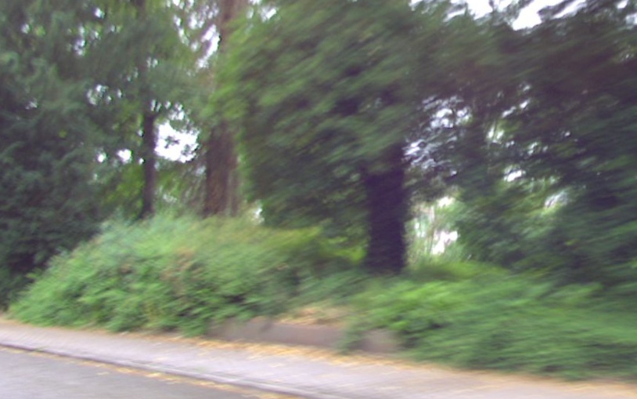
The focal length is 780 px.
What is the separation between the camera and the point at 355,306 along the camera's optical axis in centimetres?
1241

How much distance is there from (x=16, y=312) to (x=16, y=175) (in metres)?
3.41

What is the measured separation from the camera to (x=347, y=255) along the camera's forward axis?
1518cm

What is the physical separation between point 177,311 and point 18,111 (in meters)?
9.67

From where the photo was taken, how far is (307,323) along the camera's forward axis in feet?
41.9

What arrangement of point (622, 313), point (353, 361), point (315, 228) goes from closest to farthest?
point (622, 313)
point (353, 361)
point (315, 228)

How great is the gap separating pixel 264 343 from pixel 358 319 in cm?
214

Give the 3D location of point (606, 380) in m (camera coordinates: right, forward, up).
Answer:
(3.17, 8.13, -1.94)

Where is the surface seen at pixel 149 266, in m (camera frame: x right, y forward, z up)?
(-3.30, 16.57, -1.35)

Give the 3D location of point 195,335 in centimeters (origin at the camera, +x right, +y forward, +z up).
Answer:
(-223, 1508, -246)

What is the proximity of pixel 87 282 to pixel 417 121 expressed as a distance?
361 inches

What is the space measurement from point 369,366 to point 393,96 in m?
4.12

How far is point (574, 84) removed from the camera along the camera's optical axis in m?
8.73

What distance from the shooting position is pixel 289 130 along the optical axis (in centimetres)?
1258

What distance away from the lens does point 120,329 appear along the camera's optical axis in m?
16.9

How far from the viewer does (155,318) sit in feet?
54.3

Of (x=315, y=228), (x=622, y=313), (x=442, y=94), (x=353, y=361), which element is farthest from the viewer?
(x=315, y=228)

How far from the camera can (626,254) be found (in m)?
8.54

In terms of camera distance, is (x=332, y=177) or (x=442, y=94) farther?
(x=332, y=177)

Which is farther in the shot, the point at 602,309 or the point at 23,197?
the point at 23,197

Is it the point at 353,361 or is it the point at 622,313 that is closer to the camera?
the point at 622,313

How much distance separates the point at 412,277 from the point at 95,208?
13.3 metres

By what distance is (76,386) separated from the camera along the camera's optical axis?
1066 cm
